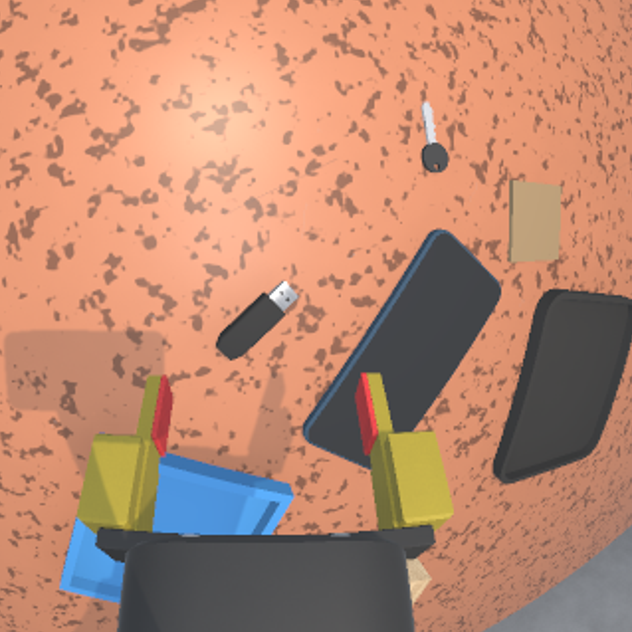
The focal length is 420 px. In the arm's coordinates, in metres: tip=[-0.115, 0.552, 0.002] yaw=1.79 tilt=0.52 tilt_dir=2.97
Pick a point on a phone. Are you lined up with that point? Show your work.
Phone: pixel (409, 345)
Where the gripper would land: (227, 315)
Offset right in the picture ~ 0.112 m
Offset up in the picture ~ -0.025 m
Picture right, in the arm's axes = (cos(yaw), sin(yaw)) = (cos(1.79), sin(1.79)) = (-0.217, 0.976)
Picture up, in the arm's axes = (-sin(yaw), cos(yaw)) = (-0.976, -0.217)
Move = offset right * picture right + offset up * picture up = 0.112 * (-0.217, 0.976) + (-0.025) * (-0.976, -0.217) = (0.000, 0.115) m
Goal = tip + move = (-0.115, 0.552) + (0.000, 0.115) = (-0.115, 0.667) m
Length of the move = sqrt(0.000**2 + 0.115**2) = 0.115 m
Lined up (within 0.02 m)? 0.115 >= 0.02, so no
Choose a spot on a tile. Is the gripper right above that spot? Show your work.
Tile: pixel (533, 220)
Where the gripper would land: (227, 315)
Offset right in the picture ~ 0.221 m
Offset up in the picture ~ 0.060 m
Picture right, in the arm's axes = (cos(yaw), sin(yaw)) = (cos(1.79), sin(1.79)) = (-0.217, 0.976)
Picture up, in the arm's axes = (-sin(yaw), cos(yaw)) = (-0.976, -0.217)
Move = offset right * picture right + offset up * picture up = 0.221 * (-0.217, 0.976) + 0.060 * (-0.976, -0.217) = (-0.107, 0.203) m
Goal = tip + move = (-0.115, 0.552) + (-0.107, 0.203) = (-0.222, 0.755) m
Length of the move = sqrt((-0.107)**2 + 0.203**2) = 0.229 m
Lined up (within 0.02 m)? 0.229 >= 0.02, so no
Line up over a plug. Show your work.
Plug: pixel (254, 321)
Where the gripper would land: (227, 315)
Offset right in the picture ~ 0.013 m
Offset up in the picture ~ -0.002 m
Picture right, in the arm's axes = (cos(yaw), sin(yaw)) = (cos(1.79), sin(1.79)) = (-0.217, 0.976)
Picture up, in the arm's axes = (-sin(yaw), cos(yaw)) = (-0.976, -0.217)
Move = offset right * picture right + offset up * picture up = 0.013 * (-0.217, 0.976) + (-0.002) * (-0.976, -0.217) = (-0.001, 0.013) m
Goal = tip + move = (-0.115, 0.552) + (-0.001, 0.013) = (-0.116, 0.565) m
Length of the move = sqrt((-0.001)**2 + 0.013**2) = 0.013 m
Lined up before moving (within 0.02 m)? 0.013 < 0.02, so yes
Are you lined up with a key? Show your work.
Key: pixel (432, 147)
Where the gripper would land: (227, 315)
Offset right in the picture ~ 0.126 m
Offset up in the picture ~ 0.099 m
Picture right, in the arm's axes = (cos(yaw), sin(yaw)) = (cos(1.79), sin(1.79)) = (-0.217, 0.976)
Picture up, in the arm's axes = (-sin(yaw), cos(yaw)) = (-0.976, -0.217)
Move = offset right * picture right + offset up * picture up = 0.126 * (-0.217, 0.976) + 0.099 * (-0.976, -0.217) = (-0.124, 0.101) m
Goal = tip + move = (-0.115, 0.552) + (-0.124, 0.101) = (-0.239, 0.653) m
Length of the move = sqrt((-0.124)**2 + 0.101**2) = 0.160 m
Lined up (within 0.02 m)? 0.160 >= 0.02, so no
